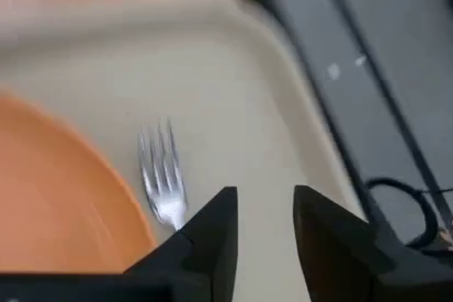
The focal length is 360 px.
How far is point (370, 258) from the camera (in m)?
0.06
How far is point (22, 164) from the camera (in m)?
0.19
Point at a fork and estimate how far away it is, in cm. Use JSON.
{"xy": [160, 177], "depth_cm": 22.1}
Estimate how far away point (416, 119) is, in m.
1.58
